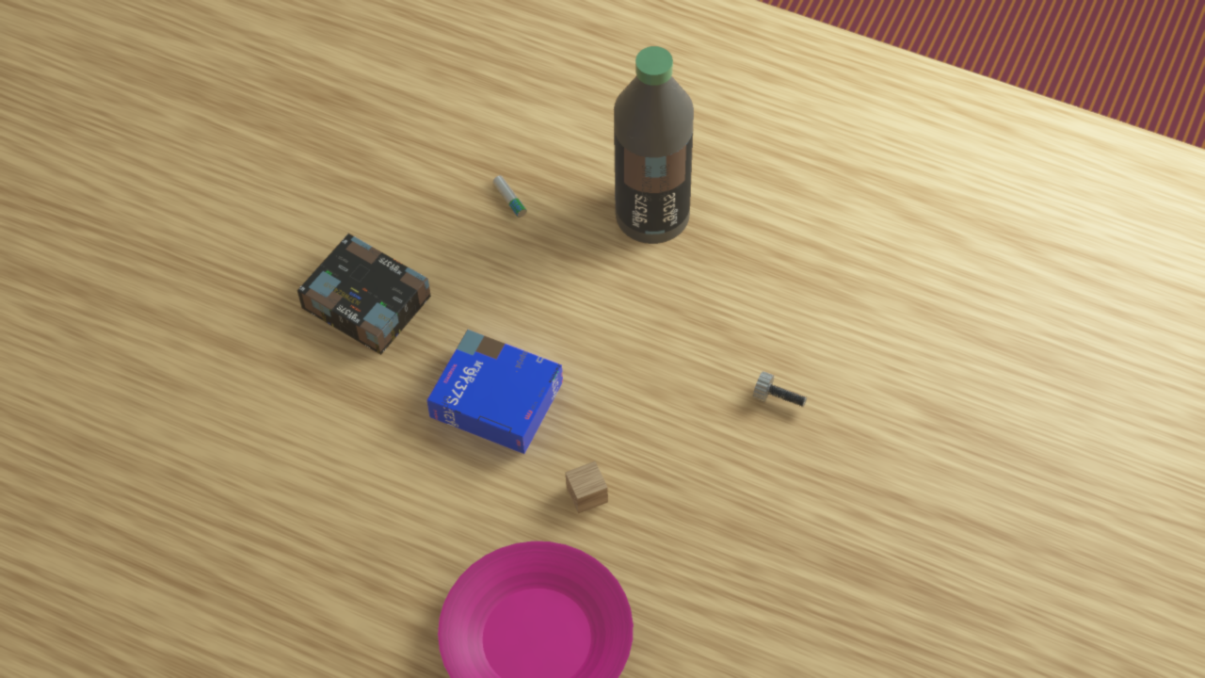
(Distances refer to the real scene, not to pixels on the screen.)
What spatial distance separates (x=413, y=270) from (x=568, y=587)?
31.7cm

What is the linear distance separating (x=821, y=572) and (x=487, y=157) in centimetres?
50.0

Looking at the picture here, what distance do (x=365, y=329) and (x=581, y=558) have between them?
27.8 cm

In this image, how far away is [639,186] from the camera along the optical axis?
5.445 feet

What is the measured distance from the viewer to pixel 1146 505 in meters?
1.585

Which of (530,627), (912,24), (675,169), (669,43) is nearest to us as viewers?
(530,627)

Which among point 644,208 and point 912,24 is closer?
point 644,208

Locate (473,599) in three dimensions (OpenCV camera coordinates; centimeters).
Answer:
(-10.1, 20.4, 153.6)

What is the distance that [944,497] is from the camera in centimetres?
159.1

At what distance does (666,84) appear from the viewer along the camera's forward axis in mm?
1579

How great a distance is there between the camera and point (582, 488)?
1571 millimetres

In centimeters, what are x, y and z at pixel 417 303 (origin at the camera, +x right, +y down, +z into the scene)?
(-15.9, -3.0, 168.4)

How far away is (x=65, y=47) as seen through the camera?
185.8cm

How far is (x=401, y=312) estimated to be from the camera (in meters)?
1.664

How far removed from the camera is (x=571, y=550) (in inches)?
60.93

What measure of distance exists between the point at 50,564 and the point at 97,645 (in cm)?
8.5

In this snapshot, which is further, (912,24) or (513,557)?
(912,24)
